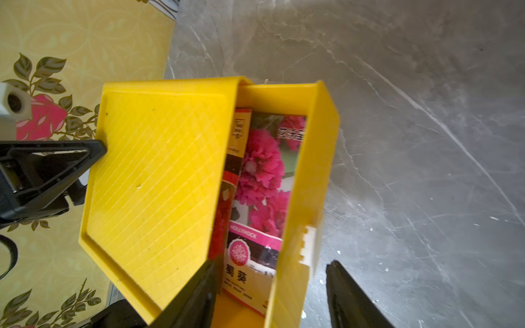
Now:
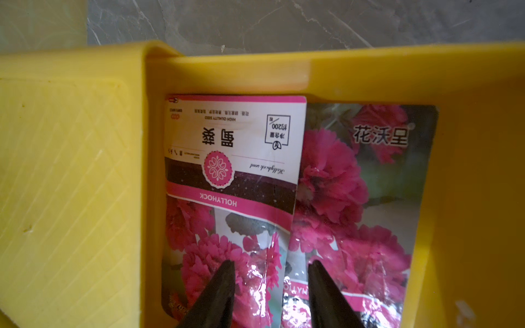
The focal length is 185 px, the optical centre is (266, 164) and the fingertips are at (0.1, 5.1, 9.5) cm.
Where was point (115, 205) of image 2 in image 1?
[203, 167]
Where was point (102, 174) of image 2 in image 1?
[198, 148]
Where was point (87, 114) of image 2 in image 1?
[195, 113]
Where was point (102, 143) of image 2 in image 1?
[201, 130]
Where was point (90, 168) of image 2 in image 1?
[191, 145]
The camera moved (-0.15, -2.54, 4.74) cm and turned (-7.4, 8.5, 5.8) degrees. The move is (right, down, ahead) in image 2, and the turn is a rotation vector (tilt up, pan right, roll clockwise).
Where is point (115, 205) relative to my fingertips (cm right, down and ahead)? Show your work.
Match in image 1: (203, 167)
Lens distortion: small
With the camera's turn undone = (203, 167) rotated by (7.4, -8.5, -5.8) degrees = (170, 151)
Parallax in x = 170 - 115 = 55 px
Pixels from centre = 170 - 266 = -96 px
Depth = (focal length * move right - pixels from centre * move ahead) / parallax = (185 * (-0.15) - (-96) * 4.74) / 55 = (-27.75 - (-455.04)) / 55 = 427.29 / 55 = 7.8 cm
Right of the camera = (x - centre x) * depth / focal length = (115 - 266) * 7.8 / 185 = -6.4 cm
Down from the camera = (y - centre y) * depth / focal length = (205 - 164) * 7.8 / 185 = 1.7 cm
From the fingertips = (right, down, depth) - fingertips = (-6.4, 1.7, 7.8) - (0.1, 5.1, 9.5) = (-6.5, -3.4, -1.7) cm
Would the fingertips close on that exact spot? no
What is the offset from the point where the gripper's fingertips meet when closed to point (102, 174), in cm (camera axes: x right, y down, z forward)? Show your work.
Match in image 1: (198, 148)
Lens distortion: small
With the camera's turn undone = (198, 148) rotated by (7.4, -8.5, -5.8) degrees = (160, 131)
Parallax in x = 160 - 102 = 58 px
Pixels from centre = 160 - 266 = -106 px
Depth = (focal length * move right - pixels from centre * move ahead) / parallax = (185 * (-0.15) - (-106) * 4.74) / 58 = (-27.75 - (-502.44)) / 58 = 474.69 / 58 = 8.2 cm
Right of the camera = (x - centre x) * depth / focal length = (102 - 266) * 8.2 / 185 = -7.3 cm
Down from the camera = (y - centre y) * depth / focal length = (174 - 164) * 8.2 / 185 = 0.4 cm
From the fingertips = (right, down, depth) - fingertips = (-7.3, 0.4, 8.2) - (0.1, 5.1, 9.5) = (-7.4, -4.7, -1.3) cm
Would the fingertips close on that exact spot? no
